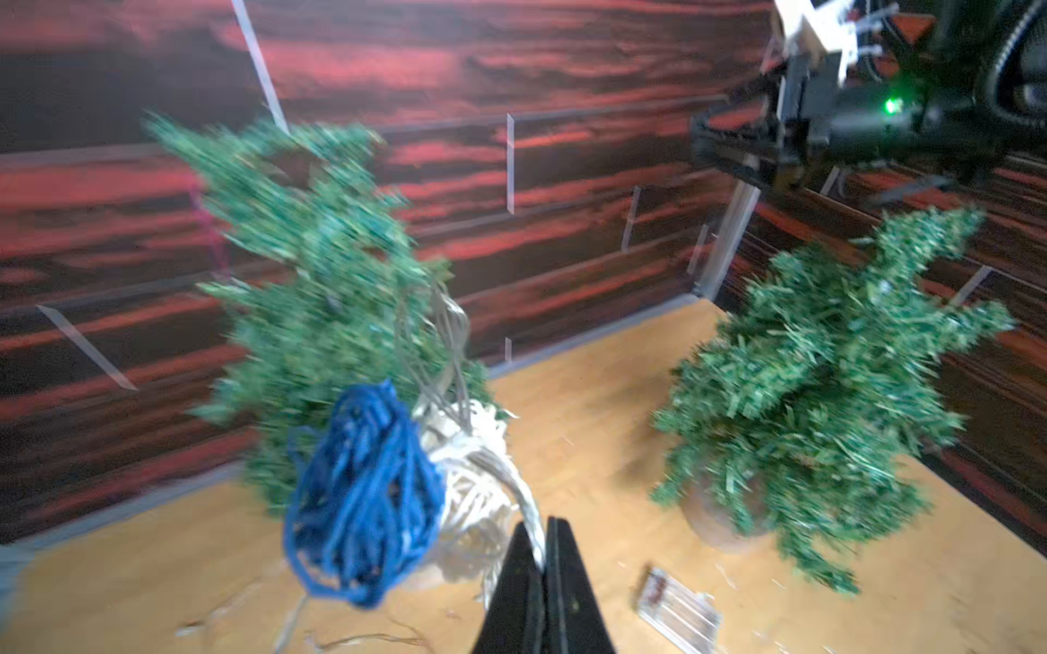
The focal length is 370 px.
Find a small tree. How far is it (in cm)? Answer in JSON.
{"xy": [801, 403], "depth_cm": 30.2}
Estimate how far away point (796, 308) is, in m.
0.30
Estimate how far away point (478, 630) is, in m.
0.06
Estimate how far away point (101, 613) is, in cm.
38.7
